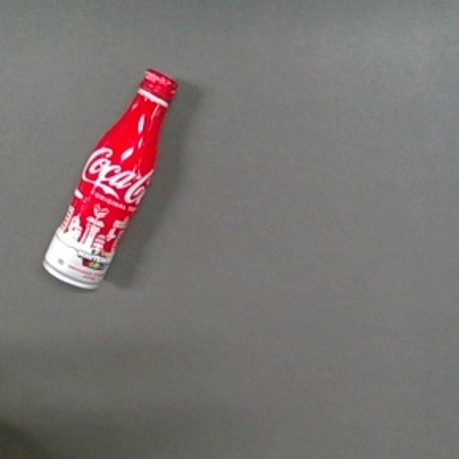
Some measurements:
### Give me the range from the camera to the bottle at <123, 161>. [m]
about 0.487 meters

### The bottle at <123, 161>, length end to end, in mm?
about 186 millimeters

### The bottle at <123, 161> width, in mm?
about 50 millimeters

